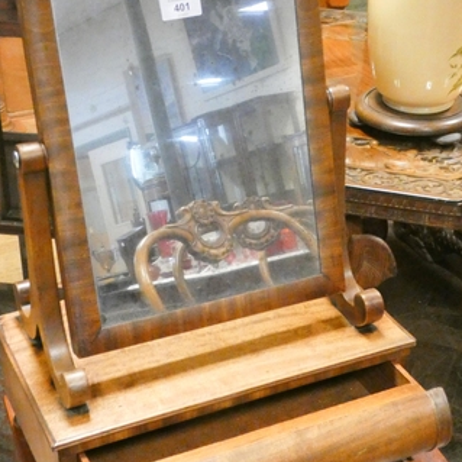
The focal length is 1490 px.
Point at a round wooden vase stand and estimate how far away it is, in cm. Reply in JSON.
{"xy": [413, 120], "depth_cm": 202.7}
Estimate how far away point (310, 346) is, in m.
1.613
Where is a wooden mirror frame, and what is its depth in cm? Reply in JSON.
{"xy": [64, 145], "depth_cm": 148.3}
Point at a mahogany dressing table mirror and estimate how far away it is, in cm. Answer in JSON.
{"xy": [191, 238], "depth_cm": 155.5}
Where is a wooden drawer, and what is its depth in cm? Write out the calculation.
Position in the image: (220, 422)
Opposite edges: (34, 452), (438, 391)
Size in the image = √((438 - 34)² + (452 - 391)²) = 409 px
True size ≈ 42.3 cm
Distance = focal length × true size / size in the image = 1490 × 42.3 / 409 = 154.1 cm
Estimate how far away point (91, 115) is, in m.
1.495
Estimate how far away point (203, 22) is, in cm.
153.0
